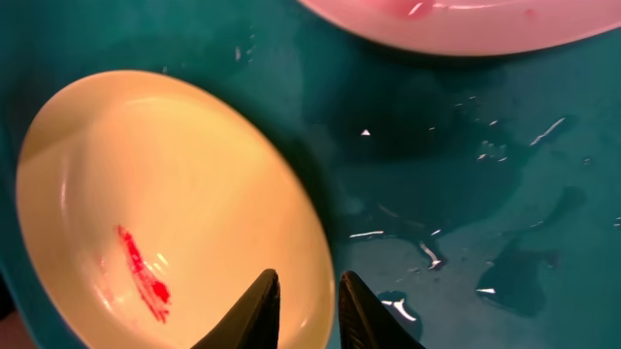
Is it the surface at x=19, y=195 or the surface at x=587, y=239 that's farther from the camera?
A: the surface at x=587, y=239
B: the surface at x=19, y=195
Answer: B: the surface at x=19, y=195
I want to know how far the surface at x=178, y=241 is from the camera.
A: 111 millimeters
B: 68 millimeters
C: 42 millimeters
D: 179 millimeters
Answer: D: 179 millimeters
what depth is the surface at x=324, y=297 at
A: 156 millimeters
B: 100 millimeters
C: 379 millimeters
D: 243 millimeters
Answer: A: 156 millimeters
farther from camera: the surface at x=91, y=36 or the surface at x=388, y=91?
A: the surface at x=91, y=36
B: the surface at x=388, y=91
Answer: A: the surface at x=91, y=36
What's the distance between the surface at x=19, y=195 and the surface at x=91, y=36?
A: 104 millimeters
B: 212 millimeters
Answer: A: 104 millimeters
Looking at this photo, what's the depth of the surface at x=292, y=23?
A: 53 millimeters
B: 211 millimeters
C: 84 millimeters
D: 133 millimeters
Answer: D: 133 millimeters
